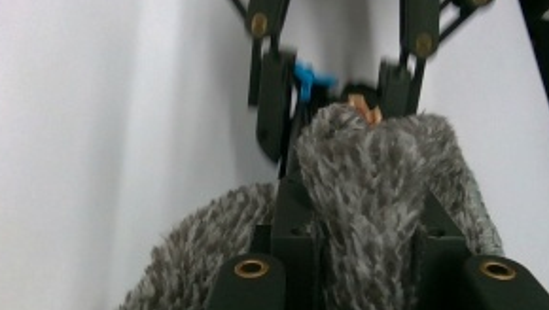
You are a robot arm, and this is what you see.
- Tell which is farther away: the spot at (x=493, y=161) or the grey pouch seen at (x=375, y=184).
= spot at (x=493, y=161)
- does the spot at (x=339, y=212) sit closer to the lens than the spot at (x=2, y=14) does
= yes
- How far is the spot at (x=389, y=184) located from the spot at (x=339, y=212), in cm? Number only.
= 1.1
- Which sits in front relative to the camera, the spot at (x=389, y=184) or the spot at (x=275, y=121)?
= spot at (x=389, y=184)
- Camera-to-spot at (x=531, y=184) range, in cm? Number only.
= 18.3
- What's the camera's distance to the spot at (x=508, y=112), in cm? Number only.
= 19.7
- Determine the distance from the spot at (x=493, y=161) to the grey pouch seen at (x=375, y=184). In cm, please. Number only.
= 13.9
